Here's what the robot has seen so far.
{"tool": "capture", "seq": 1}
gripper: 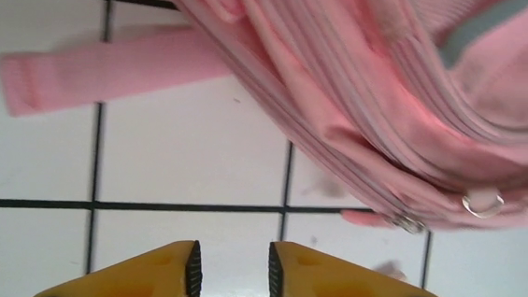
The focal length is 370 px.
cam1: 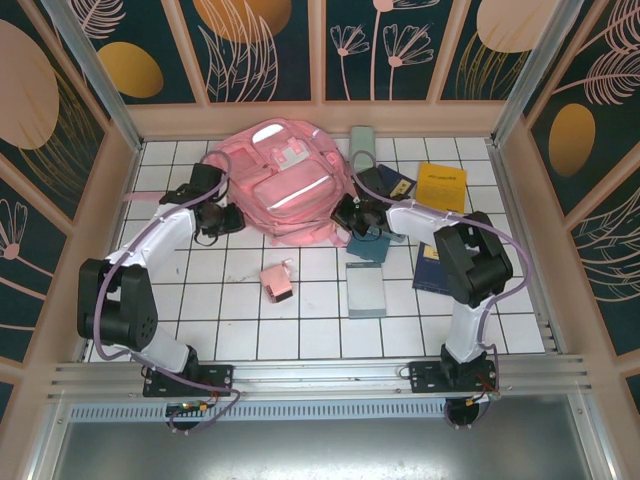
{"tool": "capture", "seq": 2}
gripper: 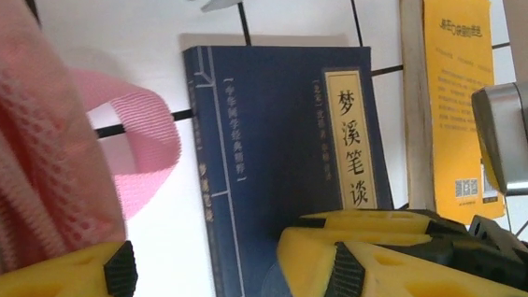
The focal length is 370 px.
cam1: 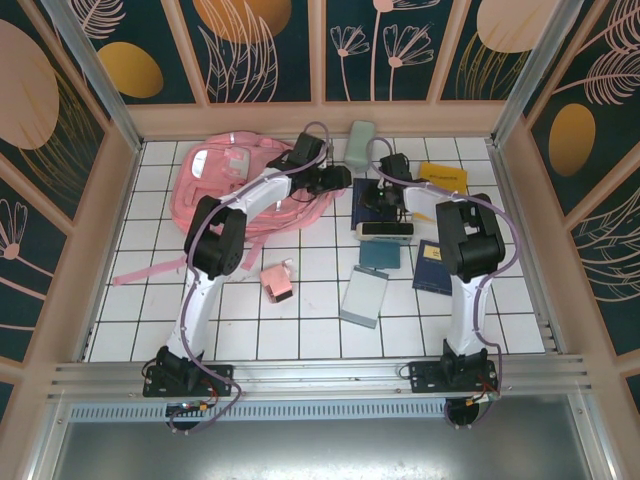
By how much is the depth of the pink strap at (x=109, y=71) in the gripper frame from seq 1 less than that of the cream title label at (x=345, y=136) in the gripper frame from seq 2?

4.5 centimetres

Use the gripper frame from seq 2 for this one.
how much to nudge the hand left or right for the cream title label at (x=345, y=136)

6.7 centimetres right

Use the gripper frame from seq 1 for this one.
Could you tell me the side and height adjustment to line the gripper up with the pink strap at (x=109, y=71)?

5.8 centimetres left; 1.7 centimetres up

